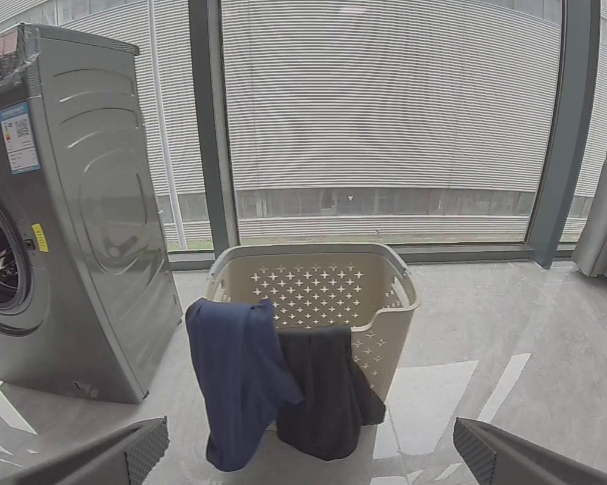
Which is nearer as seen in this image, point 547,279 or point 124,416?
point 124,416

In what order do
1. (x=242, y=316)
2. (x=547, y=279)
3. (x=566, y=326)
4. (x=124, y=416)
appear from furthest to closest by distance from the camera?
(x=547, y=279) → (x=566, y=326) → (x=124, y=416) → (x=242, y=316)

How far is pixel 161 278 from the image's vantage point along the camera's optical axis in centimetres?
85.7

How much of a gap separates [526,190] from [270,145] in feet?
4.047

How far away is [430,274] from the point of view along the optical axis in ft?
4.164

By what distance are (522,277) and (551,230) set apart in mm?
293

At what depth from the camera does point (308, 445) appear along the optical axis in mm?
534

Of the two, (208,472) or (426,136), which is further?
(426,136)

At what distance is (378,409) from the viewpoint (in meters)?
0.533

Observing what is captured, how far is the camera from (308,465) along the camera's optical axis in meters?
0.552

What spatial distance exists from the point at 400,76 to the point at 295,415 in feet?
3.903

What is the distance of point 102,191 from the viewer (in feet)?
1.885

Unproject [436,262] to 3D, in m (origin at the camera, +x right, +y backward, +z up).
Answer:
(0.616, -1.358, -0.088)

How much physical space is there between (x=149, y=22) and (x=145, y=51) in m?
0.112

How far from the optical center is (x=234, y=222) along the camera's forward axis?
4.163 ft

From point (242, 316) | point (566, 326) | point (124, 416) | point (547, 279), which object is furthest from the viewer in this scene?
point (547, 279)

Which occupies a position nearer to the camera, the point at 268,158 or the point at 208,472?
the point at 208,472

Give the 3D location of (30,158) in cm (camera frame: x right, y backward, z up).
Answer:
(-44.3, -39.5, 14.5)

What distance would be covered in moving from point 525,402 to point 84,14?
1.964 metres

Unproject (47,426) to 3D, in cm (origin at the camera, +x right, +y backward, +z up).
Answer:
(-67.7, -57.9, -47.3)

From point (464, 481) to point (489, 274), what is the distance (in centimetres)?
98.0

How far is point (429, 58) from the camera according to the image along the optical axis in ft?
3.492

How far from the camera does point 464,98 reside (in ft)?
3.722
